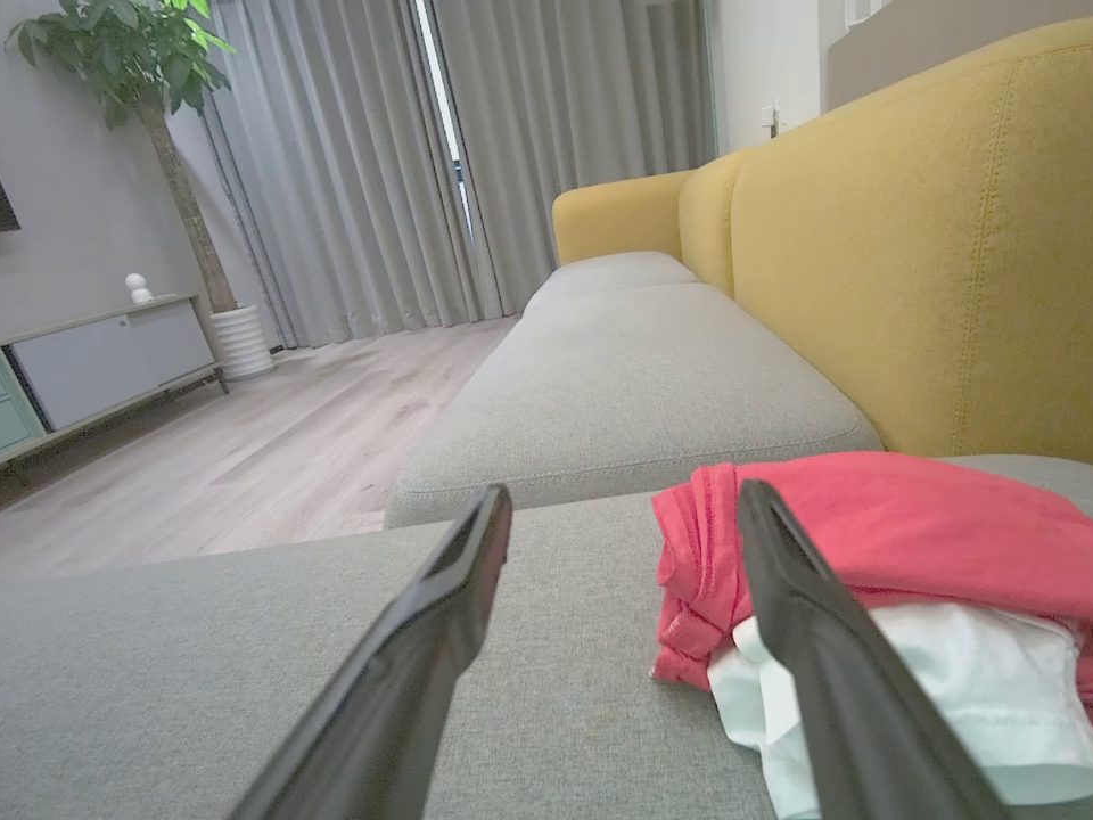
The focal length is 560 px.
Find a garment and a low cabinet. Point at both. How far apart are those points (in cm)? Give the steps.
Garment: at (969, 593), depth ≈ 19.7 cm
Low cabinet: at (48, 376), depth ≈ 186.8 cm
Offset across the image ≈ 211.8 cm
Depth offset = 186.8 - 19.7 = 167.1 cm
Straight-line distance = √(offset across the image² + depth offset²) = √(211.8² + 167.1²) = 269.8 cm
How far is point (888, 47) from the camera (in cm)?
114.2
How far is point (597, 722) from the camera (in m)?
0.232
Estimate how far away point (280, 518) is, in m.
1.355
